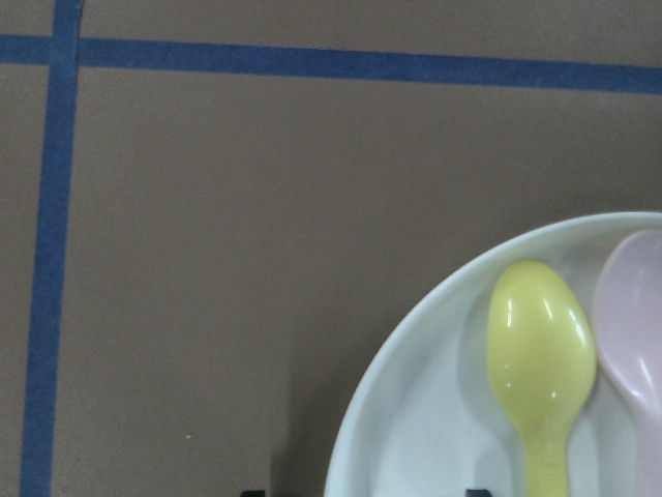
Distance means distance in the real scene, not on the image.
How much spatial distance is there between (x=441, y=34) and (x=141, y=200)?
117 millimetres

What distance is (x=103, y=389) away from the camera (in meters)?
0.159

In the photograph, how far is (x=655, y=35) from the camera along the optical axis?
0.548ft

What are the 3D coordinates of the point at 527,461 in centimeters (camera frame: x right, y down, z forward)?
(6.1, 6.6, 15.0)

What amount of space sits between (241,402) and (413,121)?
111mm

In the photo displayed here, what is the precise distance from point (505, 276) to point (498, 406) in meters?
0.042

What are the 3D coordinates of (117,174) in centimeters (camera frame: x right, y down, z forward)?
(-7.2, -2.6, 16.2)

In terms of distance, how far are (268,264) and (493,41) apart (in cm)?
10.9

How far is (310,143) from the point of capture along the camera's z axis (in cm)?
16.4

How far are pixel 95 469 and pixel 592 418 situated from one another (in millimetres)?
162

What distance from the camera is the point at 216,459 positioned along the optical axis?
0.159 m

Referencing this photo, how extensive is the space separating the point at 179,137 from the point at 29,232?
0.195 ft

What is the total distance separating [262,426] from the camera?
16.0 cm

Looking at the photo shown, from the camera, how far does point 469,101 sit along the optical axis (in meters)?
0.165

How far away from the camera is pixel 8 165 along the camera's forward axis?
0.161 m

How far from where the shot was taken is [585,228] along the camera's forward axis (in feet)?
0.485

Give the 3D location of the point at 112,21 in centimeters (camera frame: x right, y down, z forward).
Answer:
(-7.5, -7.9, 16.4)

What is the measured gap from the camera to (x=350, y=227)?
6.41 inches
